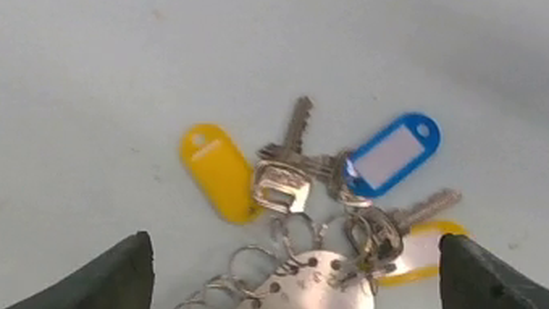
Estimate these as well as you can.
Question: Estimate the width of the yellow-tagged key at 210,154: is it below 0.01 m?
A: Yes B: No
Answer: B

Question: To place the blue-tagged key at 409,141 at the yellow-tagged key at 210,154, which direction across the image would it travel, left or right?
A: right B: left
Answer: B

Question: Does the blue-tagged key at 409,141 measure narrower than 0.0092 m?
A: No B: Yes
Answer: A

